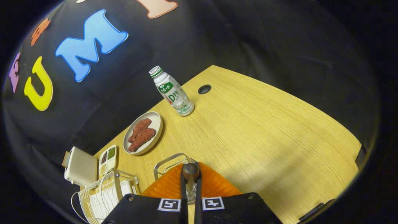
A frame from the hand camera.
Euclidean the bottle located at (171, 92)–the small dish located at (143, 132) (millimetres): 208
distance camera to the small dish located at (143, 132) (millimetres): 431
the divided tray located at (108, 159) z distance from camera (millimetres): 436
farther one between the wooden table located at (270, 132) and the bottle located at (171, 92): bottle
